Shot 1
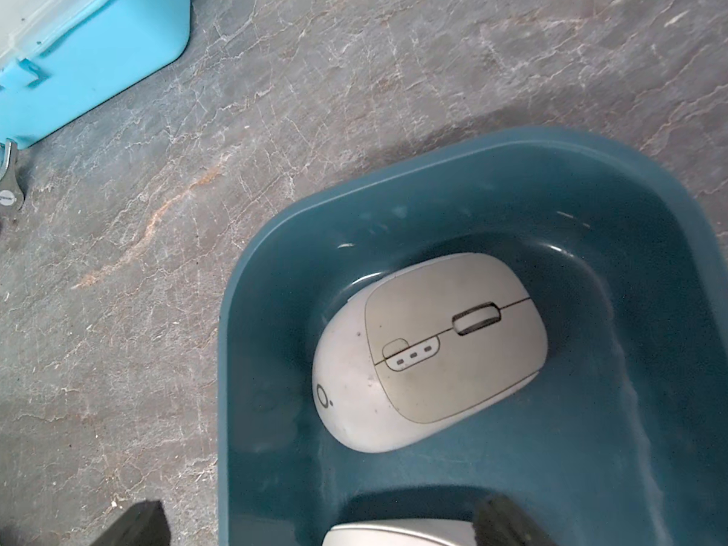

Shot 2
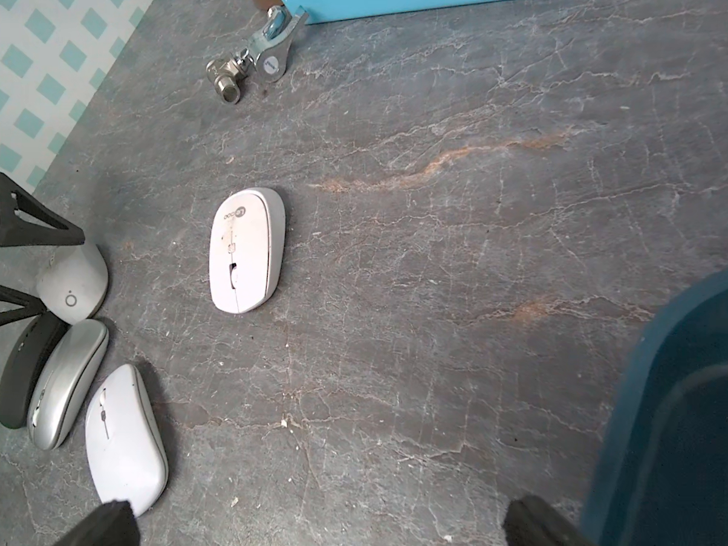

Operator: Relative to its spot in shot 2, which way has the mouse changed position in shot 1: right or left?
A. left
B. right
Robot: B. right
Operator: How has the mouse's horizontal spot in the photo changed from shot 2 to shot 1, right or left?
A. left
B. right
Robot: B. right
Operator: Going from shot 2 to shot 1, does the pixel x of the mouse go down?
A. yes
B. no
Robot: B. no
